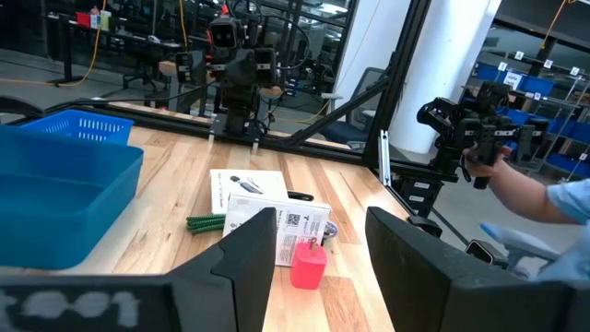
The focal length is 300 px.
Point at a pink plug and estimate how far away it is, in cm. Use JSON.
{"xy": [310, 259], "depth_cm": 32.3}
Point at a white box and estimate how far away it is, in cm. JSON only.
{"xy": [301, 216], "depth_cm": 33.1}
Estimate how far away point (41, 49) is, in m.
4.25
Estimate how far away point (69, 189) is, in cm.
41.2
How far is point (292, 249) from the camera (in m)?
0.35
